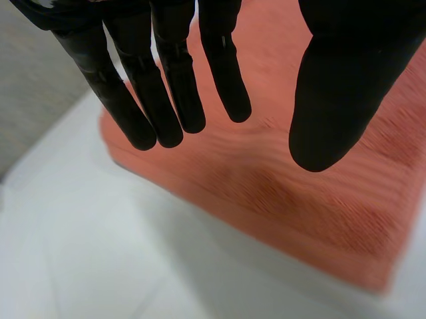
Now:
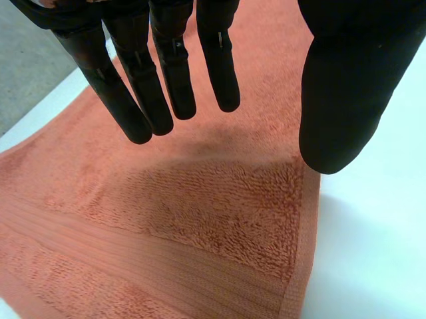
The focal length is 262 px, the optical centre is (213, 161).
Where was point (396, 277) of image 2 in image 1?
out of view
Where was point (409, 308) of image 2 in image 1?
out of view
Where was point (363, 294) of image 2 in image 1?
out of view
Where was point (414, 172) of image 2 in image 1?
out of view
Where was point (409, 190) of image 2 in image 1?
out of view
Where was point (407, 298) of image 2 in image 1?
out of view
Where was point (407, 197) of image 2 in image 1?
out of view
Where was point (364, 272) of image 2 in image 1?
out of view
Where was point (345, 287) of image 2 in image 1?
out of view
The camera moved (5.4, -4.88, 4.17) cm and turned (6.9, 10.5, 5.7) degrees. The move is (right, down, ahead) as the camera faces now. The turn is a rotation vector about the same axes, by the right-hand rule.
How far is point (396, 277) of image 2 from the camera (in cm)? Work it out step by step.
Same point in image 1: out of view, so can't triangulate
Depth by eye ≈ 12.4 cm
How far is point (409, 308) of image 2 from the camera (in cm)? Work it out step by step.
Same point in image 1: out of view, so can't triangulate
Depth by eye ≈ 11.5 cm
